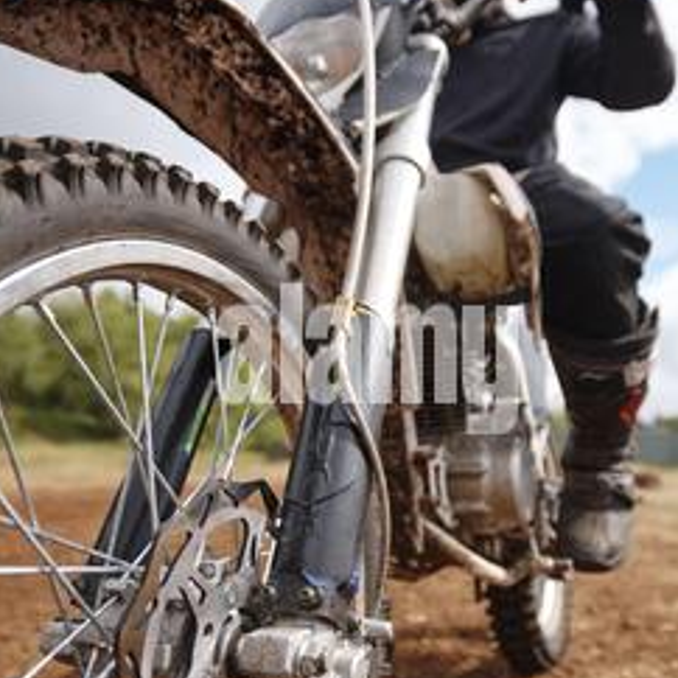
> Along the viewing direction, how far away is the motocross boot, in feet? No need to be exact. Number only.
7
> In this image, is the motocross boot narrower than 0.22 ft?
No.
